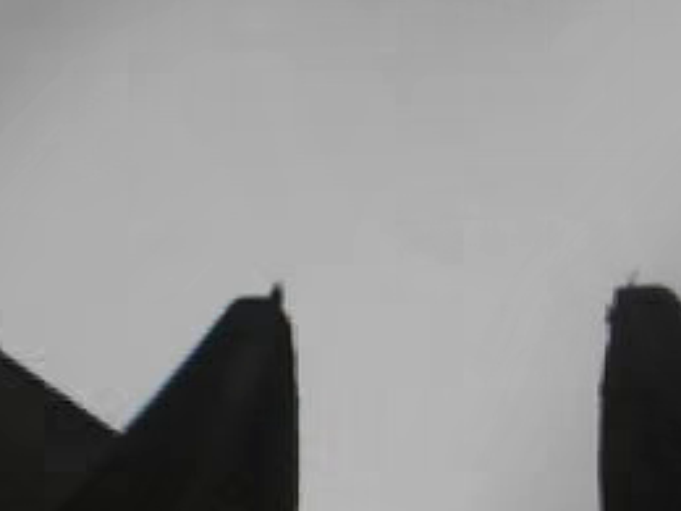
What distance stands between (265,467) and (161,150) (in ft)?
0.95

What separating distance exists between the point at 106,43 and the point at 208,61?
33 millimetres

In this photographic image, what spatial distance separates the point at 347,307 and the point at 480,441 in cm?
5.2

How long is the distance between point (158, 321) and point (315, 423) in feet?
0.18

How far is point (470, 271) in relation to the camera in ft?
1.17

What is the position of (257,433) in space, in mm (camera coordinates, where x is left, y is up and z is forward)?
(6, -13, 98)

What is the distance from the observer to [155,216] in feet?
1.24

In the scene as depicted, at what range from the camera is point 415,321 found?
0.35 metres

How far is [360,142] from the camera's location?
376 mm

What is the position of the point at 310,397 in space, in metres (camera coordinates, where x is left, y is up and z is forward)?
(0.008, -0.038, 0.352)

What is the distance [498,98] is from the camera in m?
0.38

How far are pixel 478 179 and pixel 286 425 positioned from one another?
10.35 inches

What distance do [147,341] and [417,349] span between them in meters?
0.07

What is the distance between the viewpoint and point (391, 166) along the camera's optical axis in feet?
1.22

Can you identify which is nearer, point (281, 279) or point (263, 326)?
point (263, 326)

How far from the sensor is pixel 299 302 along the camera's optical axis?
0.36 m

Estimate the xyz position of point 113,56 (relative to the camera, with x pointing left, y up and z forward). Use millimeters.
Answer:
(69, 61, 397)

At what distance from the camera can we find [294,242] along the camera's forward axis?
1.208 ft

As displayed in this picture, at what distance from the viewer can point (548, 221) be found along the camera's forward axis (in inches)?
14.15
